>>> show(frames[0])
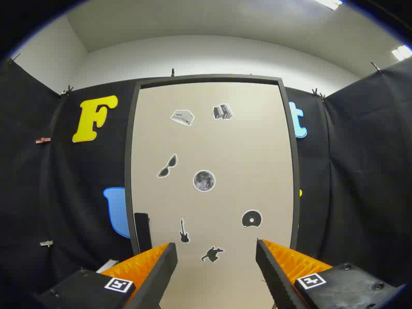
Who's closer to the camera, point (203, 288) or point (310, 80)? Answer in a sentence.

Of the two, point (203, 288) and point (310, 80), the one nearest the camera is point (203, 288).

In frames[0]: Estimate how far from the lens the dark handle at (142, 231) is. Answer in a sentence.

The camera sees the dark handle at (142, 231) at a depth of 31.6 centimetres.

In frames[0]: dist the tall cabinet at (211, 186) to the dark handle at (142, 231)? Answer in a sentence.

The segment joining the tall cabinet at (211, 186) and the dark handle at (142, 231) has a length of 19.1 centimetres.

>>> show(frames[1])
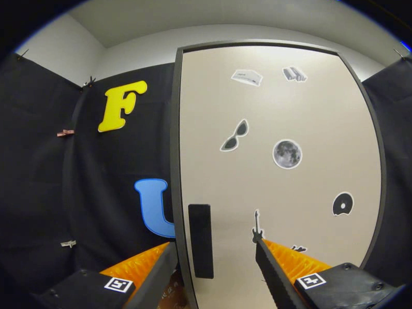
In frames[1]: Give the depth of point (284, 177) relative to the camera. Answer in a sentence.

The distance from the camera to point (284, 177) is 22.6 centimetres.

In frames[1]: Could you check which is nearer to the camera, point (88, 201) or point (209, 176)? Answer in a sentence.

The nearer to the camera, of point (88, 201) and point (209, 176), is point (209, 176).

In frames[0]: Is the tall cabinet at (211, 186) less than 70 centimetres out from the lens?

yes

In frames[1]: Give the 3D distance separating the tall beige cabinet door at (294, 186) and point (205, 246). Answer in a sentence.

The straight-line distance between the tall beige cabinet door at (294, 186) and point (205, 246) is 17.6 centimetres.

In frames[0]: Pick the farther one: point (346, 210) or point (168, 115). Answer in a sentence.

Measured from the camera, the farther of point (346, 210) and point (168, 115) is point (346, 210).

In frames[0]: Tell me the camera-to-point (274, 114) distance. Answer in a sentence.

Point (274, 114) has a depth from the camera of 36.5 centimetres.

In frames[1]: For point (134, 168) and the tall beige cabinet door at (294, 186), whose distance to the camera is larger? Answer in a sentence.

From the camera's viewpoint, the farther of point (134, 168) and the tall beige cabinet door at (294, 186) is point (134, 168).

